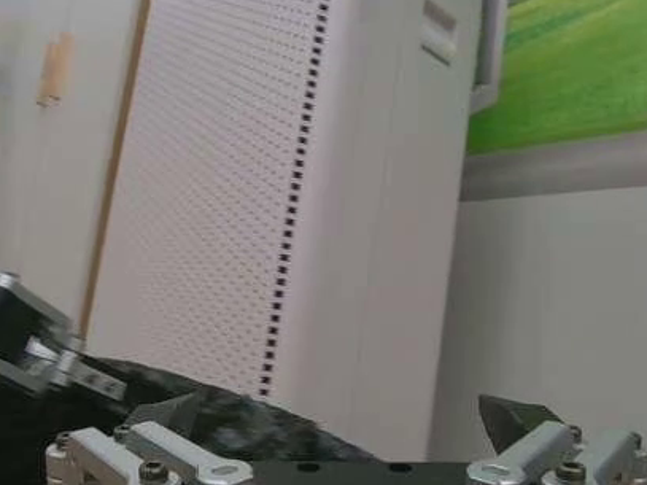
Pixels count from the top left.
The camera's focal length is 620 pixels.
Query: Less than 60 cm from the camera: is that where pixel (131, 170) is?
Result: no
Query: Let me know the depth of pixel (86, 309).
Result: 110.7 cm
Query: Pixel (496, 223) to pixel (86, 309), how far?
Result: 74.4 cm
